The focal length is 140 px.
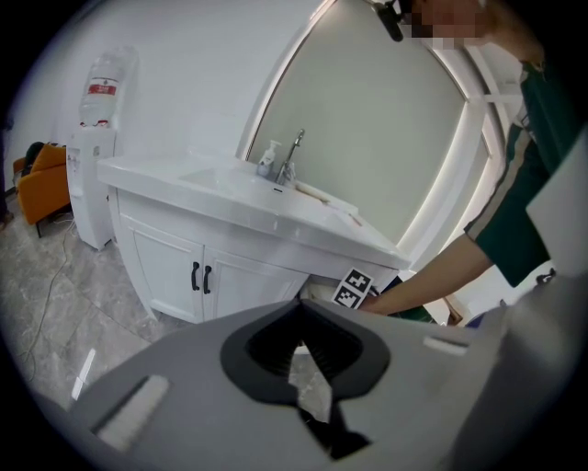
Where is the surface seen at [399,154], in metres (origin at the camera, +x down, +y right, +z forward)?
(-0.608, 0.775, 0.817)

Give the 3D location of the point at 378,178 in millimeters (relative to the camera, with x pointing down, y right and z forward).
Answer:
(-412, 605, 901)

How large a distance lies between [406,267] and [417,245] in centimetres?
97.8

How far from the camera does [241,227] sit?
28.7 centimetres

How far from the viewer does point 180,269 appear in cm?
32.9

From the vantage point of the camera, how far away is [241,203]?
0.245 metres

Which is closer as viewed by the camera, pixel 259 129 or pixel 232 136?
pixel 232 136

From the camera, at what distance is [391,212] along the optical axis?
1.052 m

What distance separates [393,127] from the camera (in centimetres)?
71.8

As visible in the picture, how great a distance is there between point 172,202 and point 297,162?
29.29 inches

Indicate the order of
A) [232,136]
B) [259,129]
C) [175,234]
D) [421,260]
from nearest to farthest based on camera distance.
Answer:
[175,234] → [232,136] → [259,129] → [421,260]

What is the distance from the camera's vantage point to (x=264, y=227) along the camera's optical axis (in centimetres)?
27.6

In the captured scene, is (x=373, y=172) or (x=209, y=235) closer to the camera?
(x=209, y=235)

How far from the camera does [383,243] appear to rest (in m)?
0.534

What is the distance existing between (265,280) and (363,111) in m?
1.100

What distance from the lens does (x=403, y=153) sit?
0.814 metres

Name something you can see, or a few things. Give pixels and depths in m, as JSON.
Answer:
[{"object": "cabinet doors", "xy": [175, 268], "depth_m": 0.325}]

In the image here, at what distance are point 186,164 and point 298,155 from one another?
614 mm
